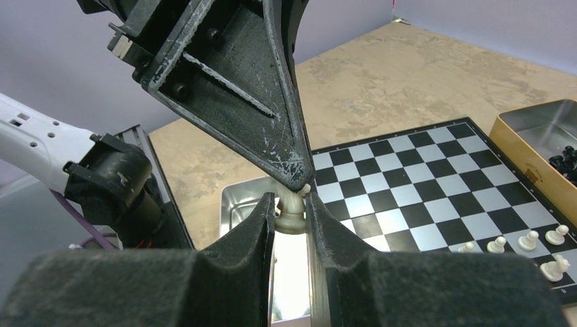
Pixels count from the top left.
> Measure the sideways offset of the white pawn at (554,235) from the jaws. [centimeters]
Right by 28.0 centimeters
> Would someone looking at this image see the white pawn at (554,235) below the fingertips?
Yes
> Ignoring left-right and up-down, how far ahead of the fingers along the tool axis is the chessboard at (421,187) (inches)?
About 5.6 inches
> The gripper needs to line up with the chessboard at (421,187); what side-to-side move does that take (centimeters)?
Right by 17.1 centimeters
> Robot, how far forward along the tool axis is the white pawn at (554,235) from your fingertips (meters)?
About 0.057 meters
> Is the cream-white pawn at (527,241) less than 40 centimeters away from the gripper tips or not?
Yes
